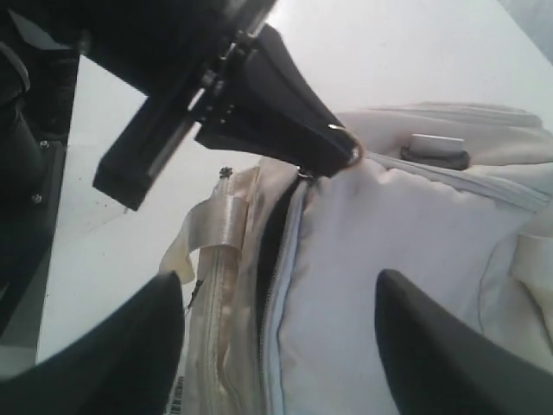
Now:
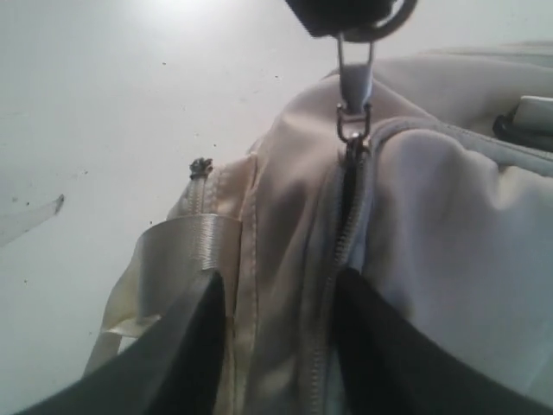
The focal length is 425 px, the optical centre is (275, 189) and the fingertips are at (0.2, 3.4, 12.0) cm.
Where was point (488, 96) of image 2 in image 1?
[395, 134]
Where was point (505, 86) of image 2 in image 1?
[406, 129]
